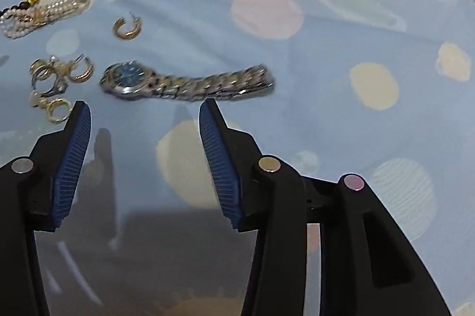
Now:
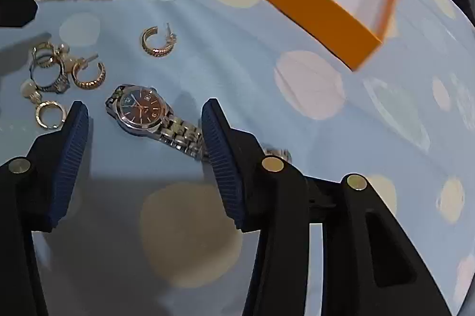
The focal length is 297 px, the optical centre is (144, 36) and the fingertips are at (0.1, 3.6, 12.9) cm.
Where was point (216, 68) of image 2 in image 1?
[181, 29]
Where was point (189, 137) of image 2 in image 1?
[177, 85]
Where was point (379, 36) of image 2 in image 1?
out of view
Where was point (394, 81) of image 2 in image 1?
out of view
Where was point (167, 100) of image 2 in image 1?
[148, 64]
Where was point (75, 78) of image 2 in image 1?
[70, 77]
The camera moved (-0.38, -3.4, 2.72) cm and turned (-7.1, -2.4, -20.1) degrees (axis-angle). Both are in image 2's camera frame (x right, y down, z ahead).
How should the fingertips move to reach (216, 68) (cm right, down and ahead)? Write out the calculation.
Match in image 1: (181, 29)
Lens distortion: small
With the camera's turn undone = (181, 29) rotated by (7.1, 2.4, 20.1) degrees = (200, 8)
Shift in y = 8 − 68 = -60 px
Pixels from centre = 8 − 36 = -28 px
Depth = (focal length × move down − pixels from centre × move ahead) ÷ shift = (297 × (-3.4) − (-28) × 2.72) ÷ (-60) = (-1009.8 − (-76.16)) ÷ (-60) = -933.64 ÷ (-60) = 15.6 cm
Right of the camera = (x − centre x) × depth ÷ focal length = (216 − 144) × 15.6 ÷ 297 = 3.8 cm
Down from the camera = (y − centre y) × depth ÷ focal length = (68 − 36) × 15.6 ÷ 297 = 1.7 cm
Offset = (right, down, depth) − fingertips = (3.8, 1.7, 15.6) − (0.1, 3.6, 12.9) = (3.7, -1.9, 2.7) cm
If I closed now, would that point be between the fingertips? no
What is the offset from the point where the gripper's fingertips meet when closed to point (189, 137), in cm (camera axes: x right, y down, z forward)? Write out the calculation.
Match in image 1: (177, 85)
Lens distortion: small
With the camera's turn undone = (177, 85) rotated by (7.1, 2.4, 20.1) degrees = (176, 59)
Shift in y = 59 − 137 = -78 px
Pixels from centre = 59 − 36 = 23 px
Depth = (focal length × move down − pixels from centre × move ahead) ÷ shift = (297 × (-3.4) − 23 × 2.72) ÷ (-78) = (-1009.8 − 62.56) ÷ (-78) = -1072.36 ÷ (-78) = 13.7 cm
Right of the camera ≈ 2.2 cm
Down from the camera ≈ 4.9 cm
Offset = (right, down, depth) − fingertips = (2.2, 4.9, 13.7) − (0.1, 3.6, 12.9) = (2.1, 1.3, 0.8) cm
If I closed now, would that point be between the fingertips? maybe
